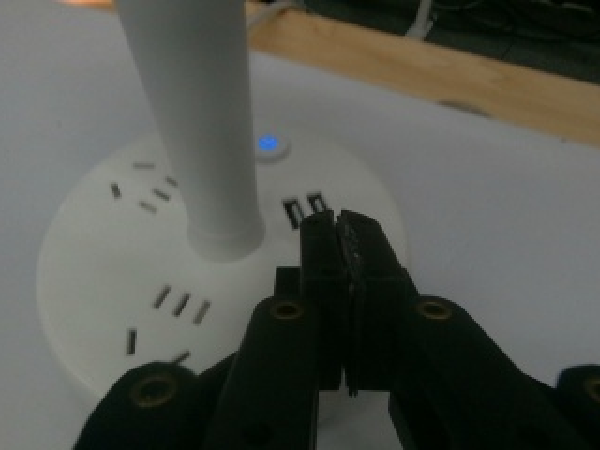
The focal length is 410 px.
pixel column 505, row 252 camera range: 16.8cm
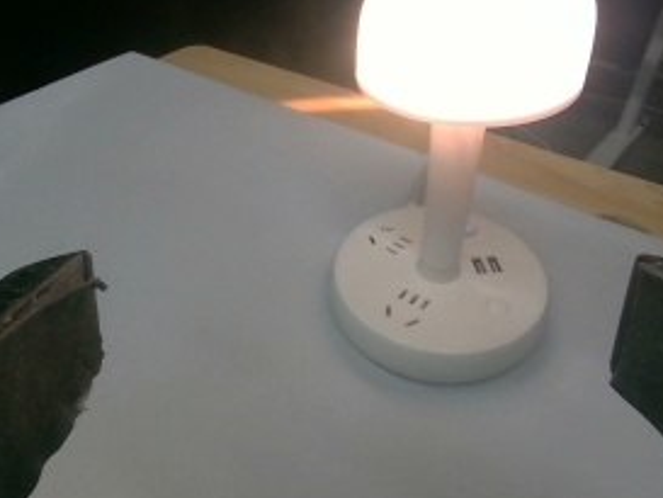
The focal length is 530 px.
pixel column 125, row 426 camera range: 25.9cm
